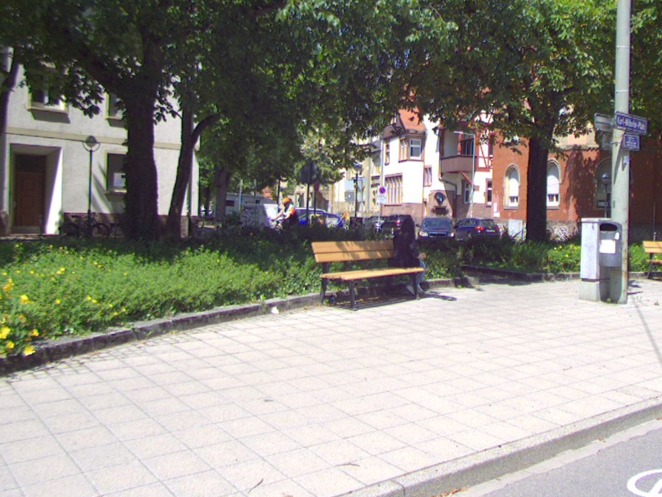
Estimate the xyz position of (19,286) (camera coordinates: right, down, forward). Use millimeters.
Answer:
(-2732, 320, 6004)

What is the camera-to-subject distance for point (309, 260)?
9.70m

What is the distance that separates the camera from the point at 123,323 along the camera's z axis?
6519 mm

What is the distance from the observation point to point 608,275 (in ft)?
35.7

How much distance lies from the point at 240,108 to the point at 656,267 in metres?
10.3

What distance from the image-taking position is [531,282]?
1274cm

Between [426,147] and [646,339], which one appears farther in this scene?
[426,147]

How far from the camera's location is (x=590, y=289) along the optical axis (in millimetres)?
10848

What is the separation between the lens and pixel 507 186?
4271 cm

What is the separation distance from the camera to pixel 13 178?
26.3 metres

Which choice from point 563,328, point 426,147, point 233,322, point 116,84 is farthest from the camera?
point 426,147

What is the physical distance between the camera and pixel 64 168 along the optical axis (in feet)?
88.1

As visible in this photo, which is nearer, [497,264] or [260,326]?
[260,326]

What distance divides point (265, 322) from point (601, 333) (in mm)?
3971

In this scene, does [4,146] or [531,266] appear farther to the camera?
[4,146]

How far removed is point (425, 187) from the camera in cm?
5999

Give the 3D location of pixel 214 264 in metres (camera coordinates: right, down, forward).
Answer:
(-1.47, 0.19, 8.53)

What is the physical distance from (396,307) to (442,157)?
162 ft

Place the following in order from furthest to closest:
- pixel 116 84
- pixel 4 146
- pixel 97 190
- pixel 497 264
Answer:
pixel 97 190 > pixel 4 146 > pixel 497 264 > pixel 116 84

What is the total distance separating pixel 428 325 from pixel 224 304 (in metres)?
2.38

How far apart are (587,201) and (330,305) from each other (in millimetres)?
29917

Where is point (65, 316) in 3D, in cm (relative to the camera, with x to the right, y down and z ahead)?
(-237, 59, 612)

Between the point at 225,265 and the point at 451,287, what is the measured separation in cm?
425
